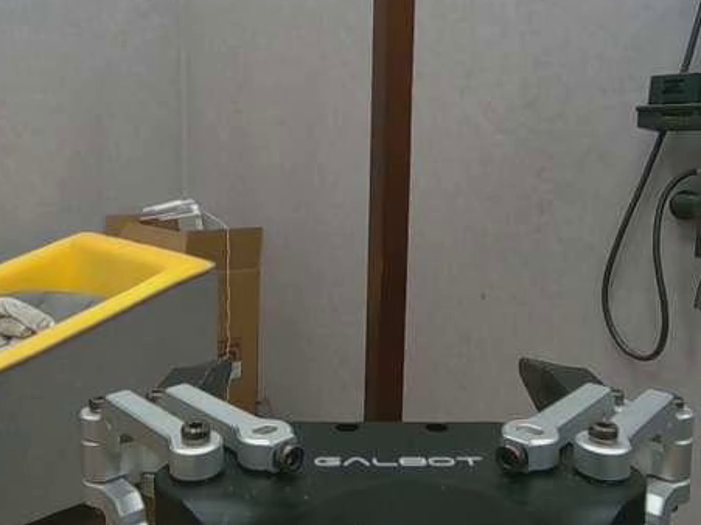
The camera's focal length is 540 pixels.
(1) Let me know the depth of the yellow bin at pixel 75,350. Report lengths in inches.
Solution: 45.3 in
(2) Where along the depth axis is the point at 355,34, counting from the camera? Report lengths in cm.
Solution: 144.1 cm
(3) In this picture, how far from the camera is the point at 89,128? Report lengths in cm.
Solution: 169.9 cm
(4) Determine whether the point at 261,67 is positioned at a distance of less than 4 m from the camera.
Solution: yes
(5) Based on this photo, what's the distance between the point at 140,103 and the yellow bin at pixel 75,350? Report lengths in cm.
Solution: 99.4 cm
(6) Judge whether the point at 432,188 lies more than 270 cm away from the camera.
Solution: no
